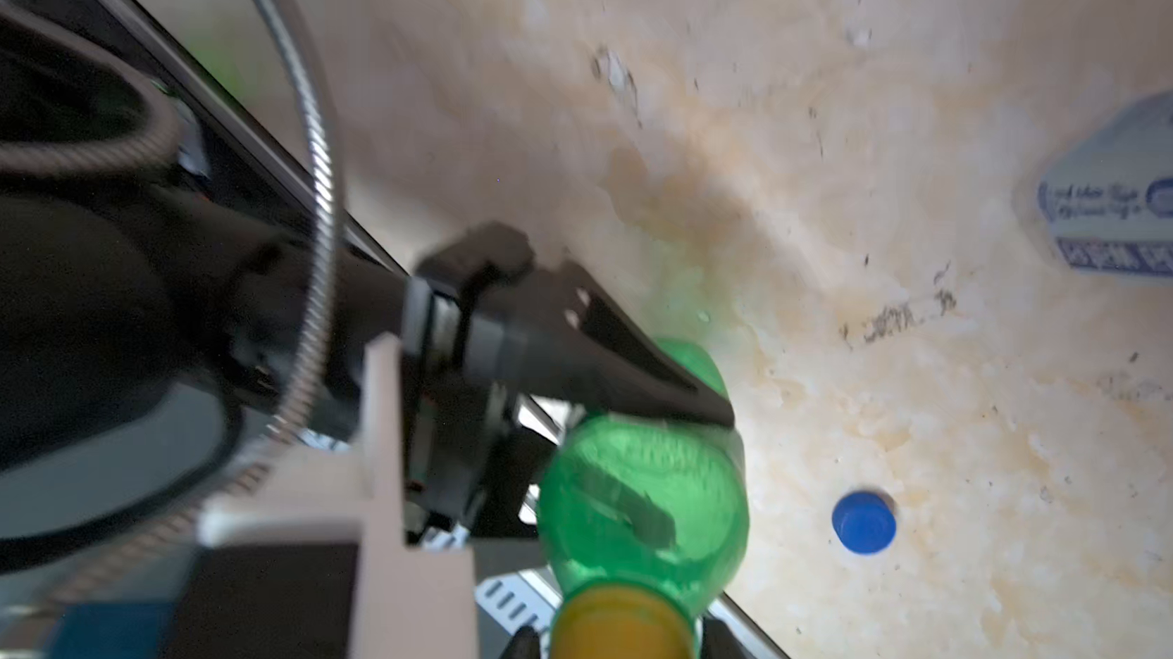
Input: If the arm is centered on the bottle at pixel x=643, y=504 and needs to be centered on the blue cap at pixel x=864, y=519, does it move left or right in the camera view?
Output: right
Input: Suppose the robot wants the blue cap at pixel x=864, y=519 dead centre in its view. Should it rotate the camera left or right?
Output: right
